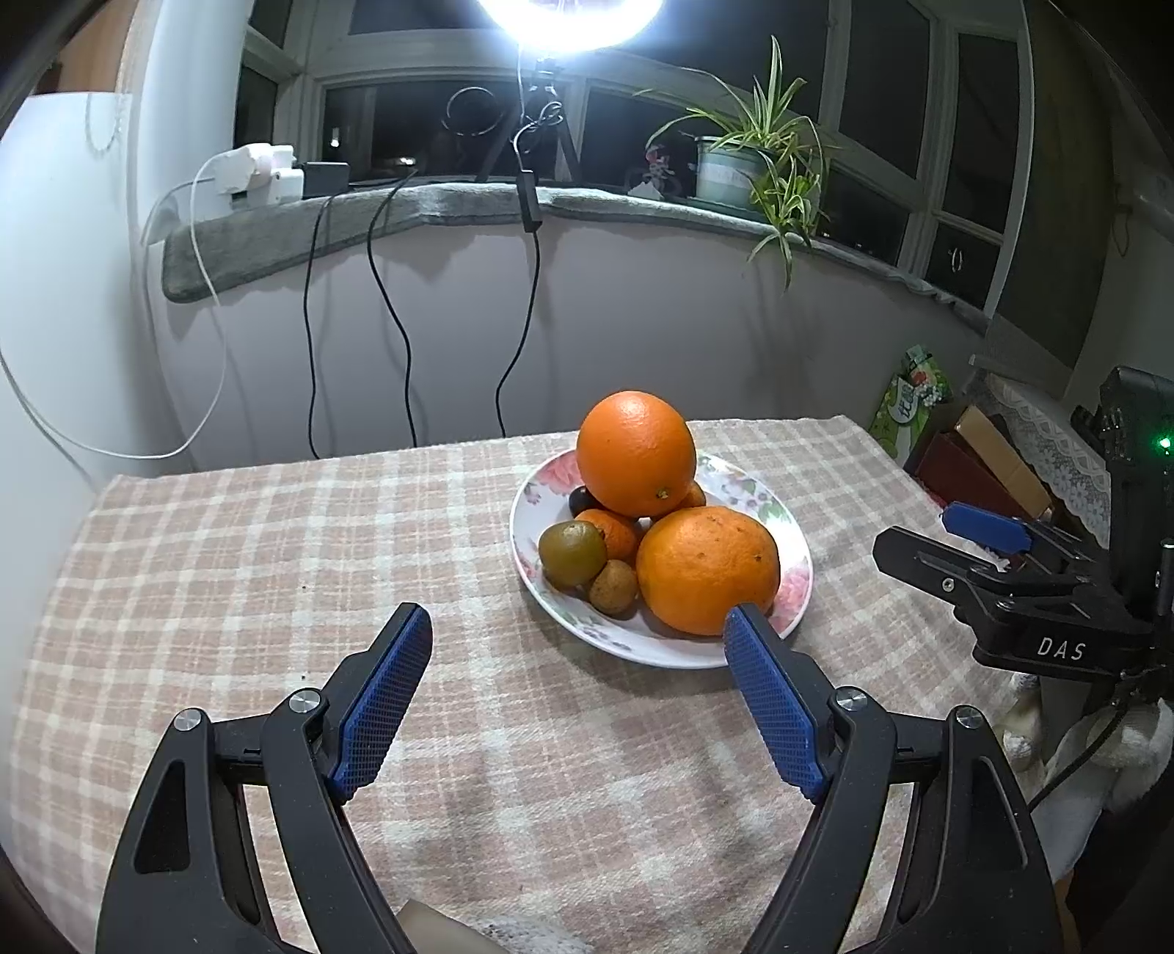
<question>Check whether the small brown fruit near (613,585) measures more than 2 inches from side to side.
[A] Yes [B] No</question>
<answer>B</answer>
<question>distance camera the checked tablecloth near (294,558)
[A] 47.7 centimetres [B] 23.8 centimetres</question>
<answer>B</answer>
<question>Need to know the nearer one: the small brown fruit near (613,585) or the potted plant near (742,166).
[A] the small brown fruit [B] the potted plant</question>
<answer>A</answer>
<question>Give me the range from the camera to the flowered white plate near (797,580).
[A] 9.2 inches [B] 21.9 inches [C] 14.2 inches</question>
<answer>A</answer>
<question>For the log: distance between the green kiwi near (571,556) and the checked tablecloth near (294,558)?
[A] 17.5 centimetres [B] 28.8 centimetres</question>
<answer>A</answer>
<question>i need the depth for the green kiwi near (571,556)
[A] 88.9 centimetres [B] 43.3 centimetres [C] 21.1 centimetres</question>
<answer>C</answer>
